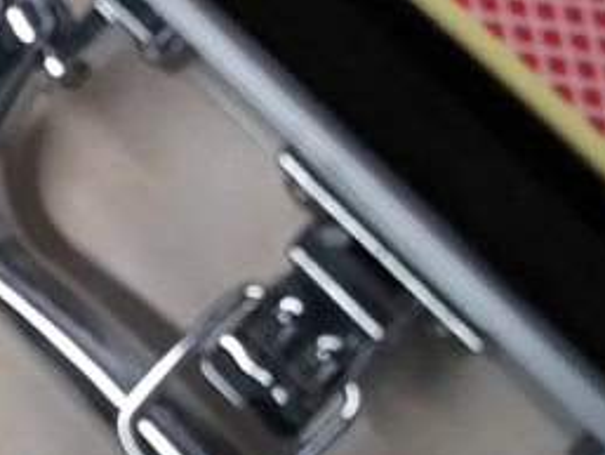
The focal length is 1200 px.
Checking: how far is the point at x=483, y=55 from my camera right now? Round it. Looks like 5 in.
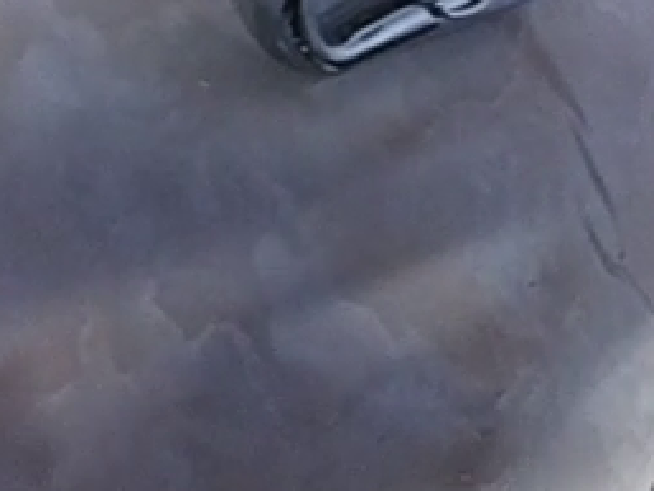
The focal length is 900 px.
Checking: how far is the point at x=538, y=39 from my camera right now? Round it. Looks like 9 in.
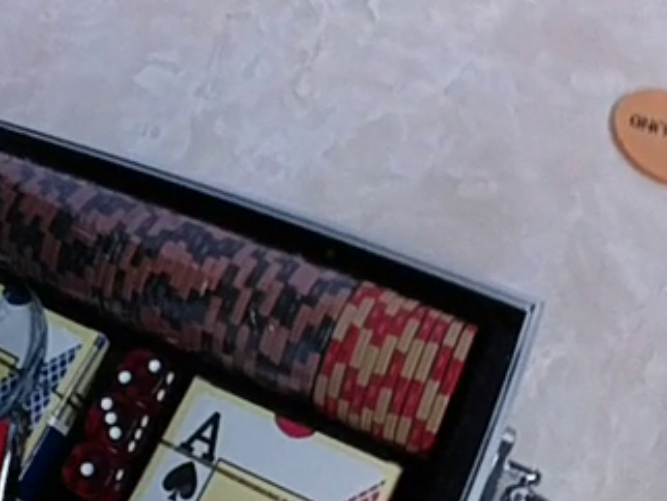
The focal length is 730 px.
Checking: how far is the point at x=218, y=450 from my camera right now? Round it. Looks like 8 in.
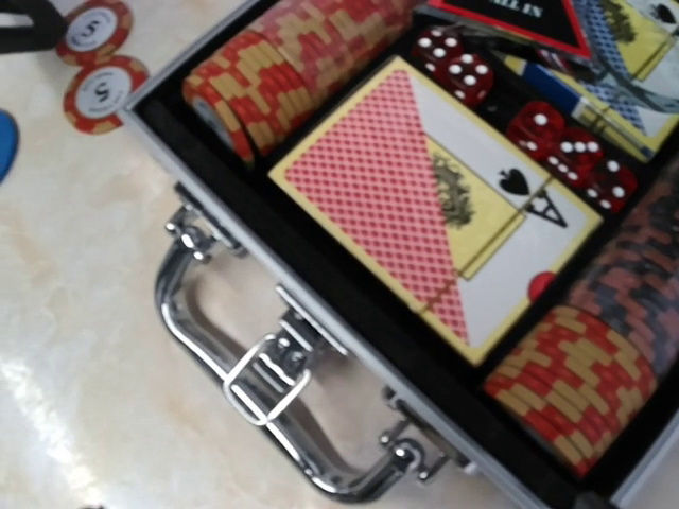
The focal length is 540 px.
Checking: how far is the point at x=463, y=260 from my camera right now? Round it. Looks like 6 in.
